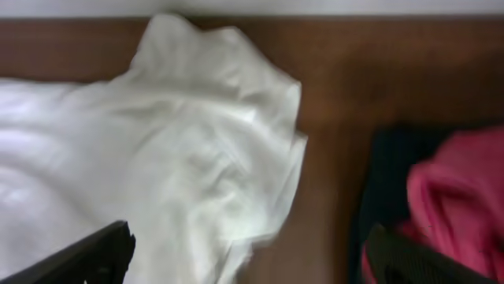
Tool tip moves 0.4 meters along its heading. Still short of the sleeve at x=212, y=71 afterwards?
no
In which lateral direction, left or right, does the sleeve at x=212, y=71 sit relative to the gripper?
left
